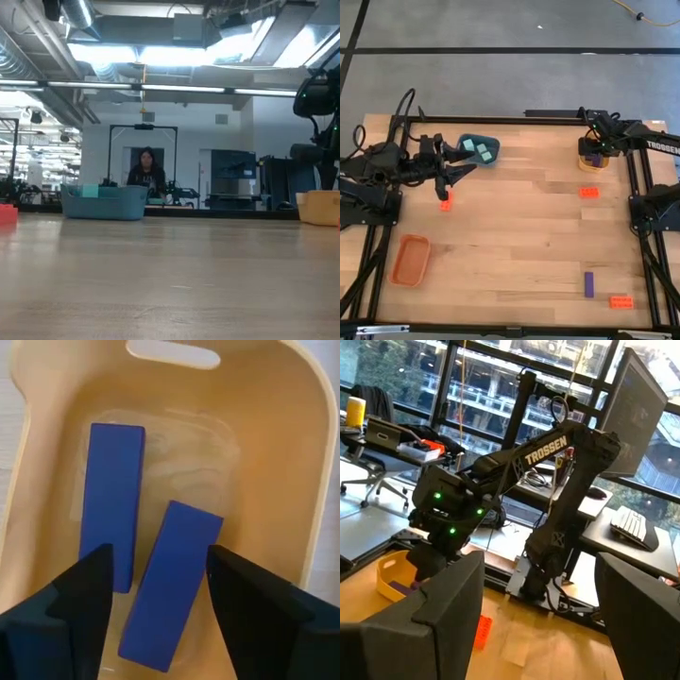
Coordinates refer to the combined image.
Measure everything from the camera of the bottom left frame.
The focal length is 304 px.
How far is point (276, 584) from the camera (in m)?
0.075
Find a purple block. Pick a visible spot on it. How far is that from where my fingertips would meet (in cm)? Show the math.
Where the fingertips would meet: pixel (160, 558), depth ~ 10.9 cm
Purple block: pixel (167, 580), depth ~ 13.5 cm
Ahead = object depth - fingertip depth = 13.5 - 10.9 = 2.6 cm
Right of the fingertips ~ 0.6 cm
Down from the fingertips ~ 1.4 cm
Straight-line distance = sqrt(ahead**2 + right**2 + down**2) = sqrt(2.6**2 + 0.6**2 + 1.4**2) = 3.0 cm
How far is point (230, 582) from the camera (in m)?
0.086
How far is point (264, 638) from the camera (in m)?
0.070
